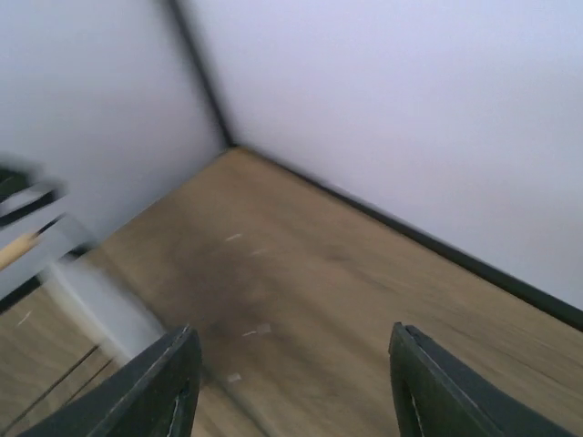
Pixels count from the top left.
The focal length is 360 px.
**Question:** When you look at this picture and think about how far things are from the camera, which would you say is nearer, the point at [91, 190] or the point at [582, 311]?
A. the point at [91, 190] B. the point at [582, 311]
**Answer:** B

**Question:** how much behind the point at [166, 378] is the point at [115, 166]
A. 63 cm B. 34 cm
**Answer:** A

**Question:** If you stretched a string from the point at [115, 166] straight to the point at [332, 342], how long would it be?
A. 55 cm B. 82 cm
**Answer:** A

